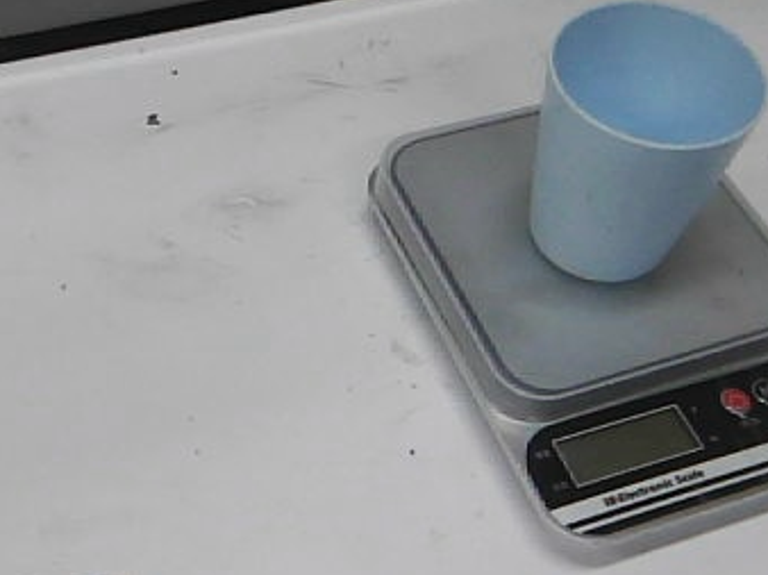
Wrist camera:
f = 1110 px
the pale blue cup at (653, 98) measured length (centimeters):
9.9
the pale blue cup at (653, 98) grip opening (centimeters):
6.6
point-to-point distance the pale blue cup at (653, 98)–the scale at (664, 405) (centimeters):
11.7
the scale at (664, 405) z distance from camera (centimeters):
42.8
